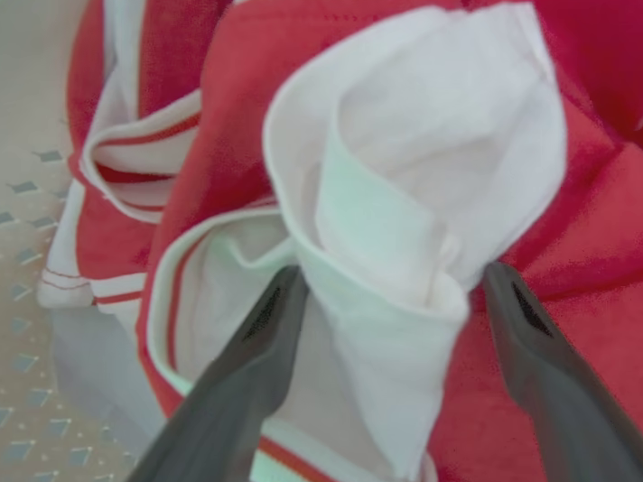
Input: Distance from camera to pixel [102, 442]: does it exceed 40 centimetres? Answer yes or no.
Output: no
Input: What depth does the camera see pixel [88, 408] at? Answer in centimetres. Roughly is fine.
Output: 19 centimetres
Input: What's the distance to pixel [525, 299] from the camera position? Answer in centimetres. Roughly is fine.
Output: 8 centimetres
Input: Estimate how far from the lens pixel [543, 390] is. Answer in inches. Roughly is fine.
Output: 3 inches
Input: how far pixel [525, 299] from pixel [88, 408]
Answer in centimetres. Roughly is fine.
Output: 18 centimetres
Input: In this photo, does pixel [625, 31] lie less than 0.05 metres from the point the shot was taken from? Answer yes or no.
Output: no
